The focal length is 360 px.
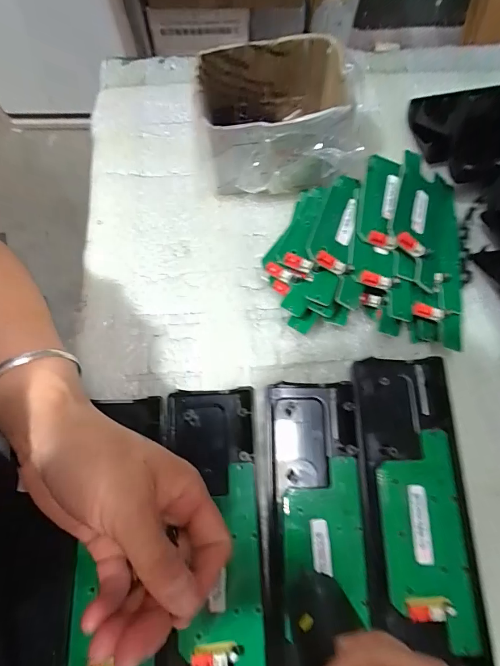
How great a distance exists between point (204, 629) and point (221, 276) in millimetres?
259

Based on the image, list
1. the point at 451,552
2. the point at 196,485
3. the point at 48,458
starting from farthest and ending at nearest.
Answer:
the point at 451,552, the point at 196,485, the point at 48,458

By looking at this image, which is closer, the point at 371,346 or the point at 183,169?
the point at 371,346

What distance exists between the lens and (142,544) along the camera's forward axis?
16.4 cm

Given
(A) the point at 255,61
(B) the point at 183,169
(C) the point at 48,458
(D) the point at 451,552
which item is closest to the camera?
(C) the point at 48,458

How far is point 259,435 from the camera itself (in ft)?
0.928

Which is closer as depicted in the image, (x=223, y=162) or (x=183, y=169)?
(x=223, y=162)

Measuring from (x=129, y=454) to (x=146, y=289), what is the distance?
0.554 feet

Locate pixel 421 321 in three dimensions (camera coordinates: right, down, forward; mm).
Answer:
(142, -9, 297)

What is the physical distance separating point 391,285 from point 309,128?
14.0cm

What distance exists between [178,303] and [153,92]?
25.5 cm

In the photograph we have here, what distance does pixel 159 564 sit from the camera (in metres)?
0.163

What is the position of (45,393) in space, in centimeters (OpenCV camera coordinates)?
(-11.0, 3.3, 19.3)

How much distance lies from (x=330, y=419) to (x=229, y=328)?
111 mm

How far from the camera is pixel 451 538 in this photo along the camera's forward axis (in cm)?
25.1

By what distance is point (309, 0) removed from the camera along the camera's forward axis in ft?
4.512

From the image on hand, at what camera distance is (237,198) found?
1.130ft

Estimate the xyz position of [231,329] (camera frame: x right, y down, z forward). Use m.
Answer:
(-0.016, -0.003, 0.306)

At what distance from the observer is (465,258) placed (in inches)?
12.52

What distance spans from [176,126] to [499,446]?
0.416 metres

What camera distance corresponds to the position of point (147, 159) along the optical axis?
355 millimetres

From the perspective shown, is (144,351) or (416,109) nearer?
(144,351)

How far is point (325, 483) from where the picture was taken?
26.5 centimetres
